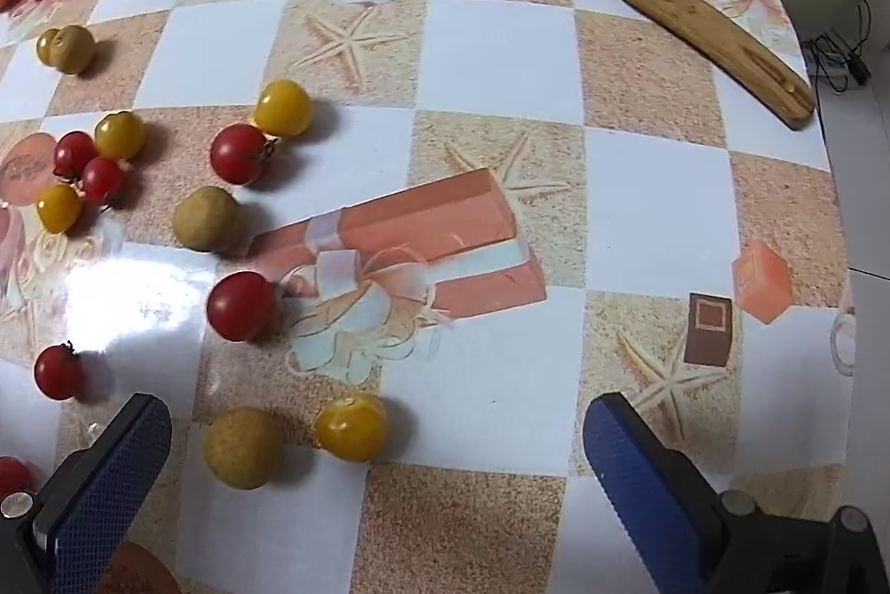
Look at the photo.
After trading the spots of the red tomato at (242,303) and the long wooden stick at (677,10), which way would the long wooden stick at (677,10) have moved in the picture, left or right? Answer in JSON.
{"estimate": "left"}
If the camera wanted to lean toward the long wooden stick at (677,10), which way would it lean, right or left? Answer in JSON.
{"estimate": "right"}
Dragging the red tomato at (242,303) to the left in the image: toward the centre or away from the centre? Answer in JSON.
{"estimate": "away from the centre"}
